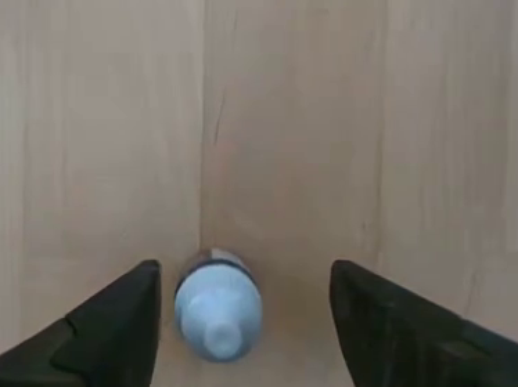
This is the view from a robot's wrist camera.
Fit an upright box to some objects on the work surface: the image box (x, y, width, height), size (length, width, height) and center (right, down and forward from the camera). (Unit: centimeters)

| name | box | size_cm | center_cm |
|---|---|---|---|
| white plastic bottle | [175, 249, 87, 113] | [1.7, 1.6, 3.9] | [-1.0, 2.2, 9.9] |

